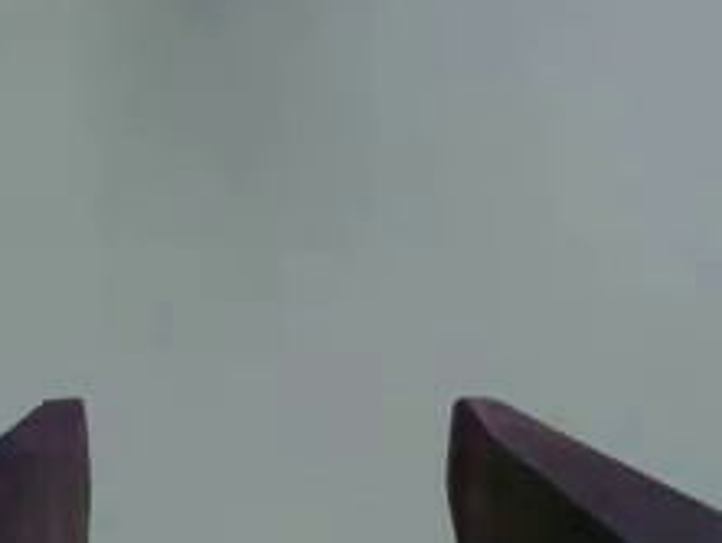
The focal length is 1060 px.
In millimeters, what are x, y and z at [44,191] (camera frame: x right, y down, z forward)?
(-123, -31, 397)

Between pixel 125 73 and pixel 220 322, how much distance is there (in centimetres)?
12.1

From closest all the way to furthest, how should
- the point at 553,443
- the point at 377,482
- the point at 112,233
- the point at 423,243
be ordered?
the point at 553,443 < the point at 377,482 < the point at 423,243 < the point at 112,233

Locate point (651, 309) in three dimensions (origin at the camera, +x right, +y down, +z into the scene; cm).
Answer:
(7.7, 1.0, 30.6)

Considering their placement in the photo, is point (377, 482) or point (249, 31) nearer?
point (377, 482)

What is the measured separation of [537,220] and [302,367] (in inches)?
3.28

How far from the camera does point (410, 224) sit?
34.1cm

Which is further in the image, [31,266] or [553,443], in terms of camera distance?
[31,266]

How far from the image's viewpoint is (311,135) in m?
0.37

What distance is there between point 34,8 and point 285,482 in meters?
0.25

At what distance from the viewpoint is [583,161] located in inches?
13.02

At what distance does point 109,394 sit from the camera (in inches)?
13.80

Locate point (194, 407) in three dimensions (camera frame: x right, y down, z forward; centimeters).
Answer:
(-5.4, 4.3, 33.8)

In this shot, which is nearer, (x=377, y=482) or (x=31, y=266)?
(x=377, y=482)

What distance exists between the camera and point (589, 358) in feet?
1.00

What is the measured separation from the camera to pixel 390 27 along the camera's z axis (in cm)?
37.6

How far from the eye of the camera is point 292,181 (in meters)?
0.36

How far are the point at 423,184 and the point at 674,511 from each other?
265mm

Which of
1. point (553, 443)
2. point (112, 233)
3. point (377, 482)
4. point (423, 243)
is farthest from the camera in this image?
point (112, 233)

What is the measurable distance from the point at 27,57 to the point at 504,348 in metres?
0.24

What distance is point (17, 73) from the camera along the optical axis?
0.43 m

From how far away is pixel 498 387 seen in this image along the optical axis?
0.31 meters

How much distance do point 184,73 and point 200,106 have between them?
0.059 feet
